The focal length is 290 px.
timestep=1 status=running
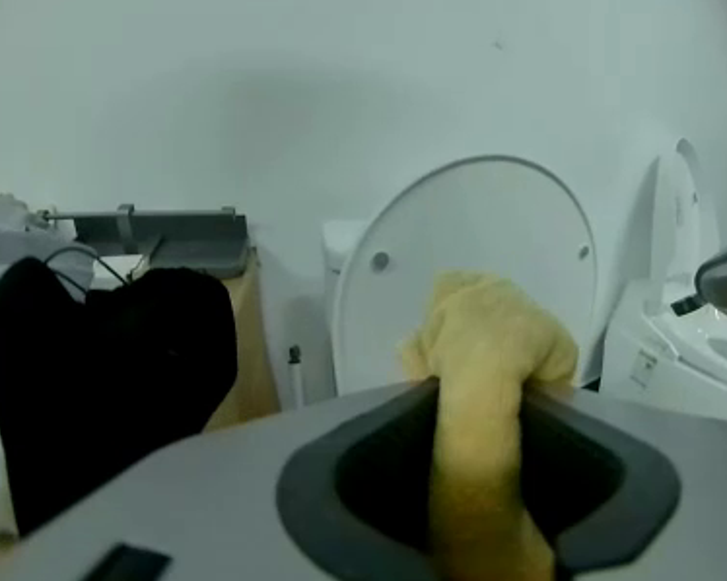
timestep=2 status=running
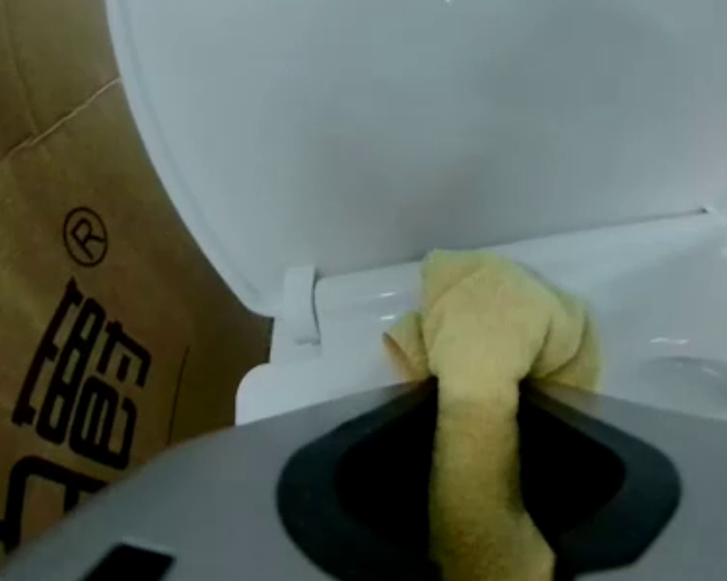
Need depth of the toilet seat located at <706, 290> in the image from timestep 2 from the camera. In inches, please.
It's roughly 3.9 in from the lens.

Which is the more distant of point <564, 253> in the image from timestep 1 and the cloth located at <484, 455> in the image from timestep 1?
Farther: point <564, 253> in the image from timestep 1

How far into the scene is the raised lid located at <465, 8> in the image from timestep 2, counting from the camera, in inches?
The raised lid located at <465, 8> in the image from timestep 2 sits about 2.4 in away.

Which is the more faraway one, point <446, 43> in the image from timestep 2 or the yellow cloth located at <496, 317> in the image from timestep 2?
My answer is the yellow cloth located at <496, 317> in the image from timestep 2.

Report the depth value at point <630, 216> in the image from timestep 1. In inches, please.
Around 23.7 in.

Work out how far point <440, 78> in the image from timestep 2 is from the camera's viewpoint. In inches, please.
Point <440, 78> in the image from timestep 2 sits about 3.1 in away.

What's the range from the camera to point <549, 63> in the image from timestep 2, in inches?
Estimated at 2.7 in.

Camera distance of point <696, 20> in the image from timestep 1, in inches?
The camera is 12.3 in from point <696, 20> in the image from timestep 1.

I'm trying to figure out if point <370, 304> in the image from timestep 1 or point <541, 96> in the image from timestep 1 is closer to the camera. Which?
I'd say point <370, 304> in the image from timestep 1.

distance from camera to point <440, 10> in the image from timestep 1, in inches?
Approximately 13.7 in.

